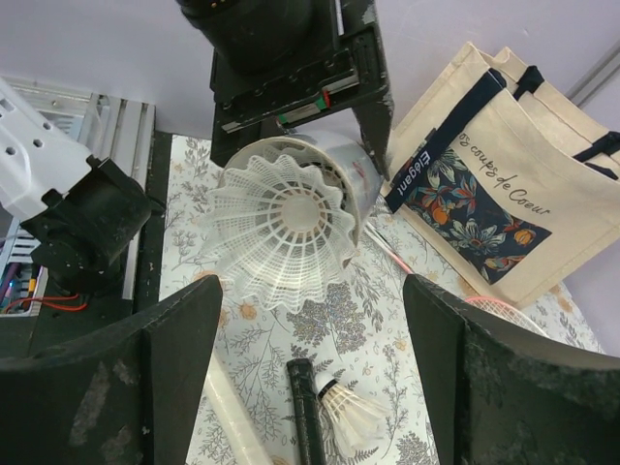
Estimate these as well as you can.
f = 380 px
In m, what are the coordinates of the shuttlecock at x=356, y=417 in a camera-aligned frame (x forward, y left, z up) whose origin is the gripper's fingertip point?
0.216, -0.043, -0.155
